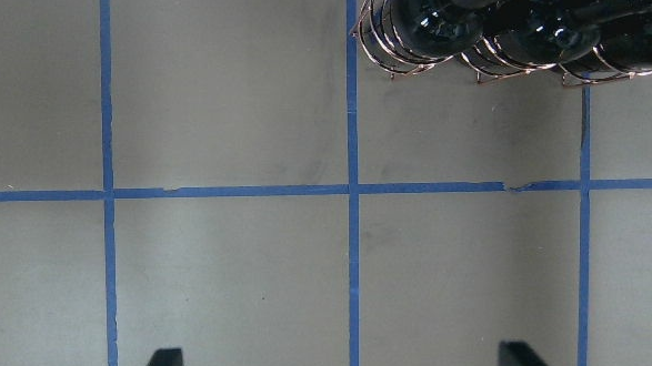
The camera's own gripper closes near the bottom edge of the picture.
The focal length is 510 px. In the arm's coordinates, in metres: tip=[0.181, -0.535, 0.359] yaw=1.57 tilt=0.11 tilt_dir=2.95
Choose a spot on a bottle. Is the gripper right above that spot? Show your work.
Bottle: pixel (428, 19)
Going straight down, the gripper lands at: (305, 230)
Gap right in the picture ~ 0.079 m
Gap up in the picture ~ 0.158 m
Picture right, in the arm's axes = (cos(yaw), sin(yaw)) = (cos(1.57), sin(1.57)) = (0.001, 1.000)
Picture up, in the arm's axes = (-sin(yaw), cos(yaw)) = (-1.000, 0.001)
Move = gap right * picture right + gap up * picture up = 0.079 * (0.001, 1.000) + 0.158 * (-1.000, 0.001) = (-0.158, 0.079) m
New position = tip + move = (0.181, -0.535) + (-0.158, 0.079) = (0.023, -0.456) m
Length of the move = sqrt((-0.158)**2 + 0.079**2) = 0.177 m
Lined up (within 0.02 m)? 0.177 >= 0.02, so no
